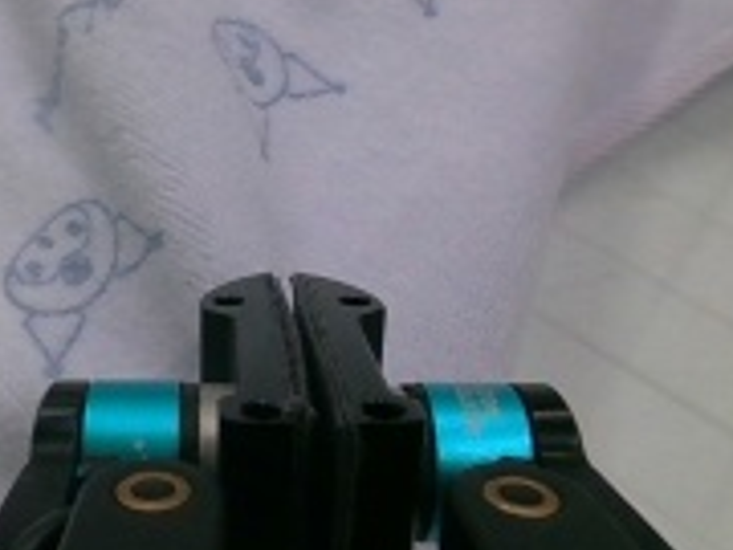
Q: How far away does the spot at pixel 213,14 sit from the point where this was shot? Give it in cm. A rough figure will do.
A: 15 cm
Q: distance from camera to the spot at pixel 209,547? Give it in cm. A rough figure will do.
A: 6 cm
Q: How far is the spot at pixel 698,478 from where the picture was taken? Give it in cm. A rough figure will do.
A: 15 cm
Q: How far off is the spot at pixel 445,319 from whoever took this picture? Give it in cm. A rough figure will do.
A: 14 cm
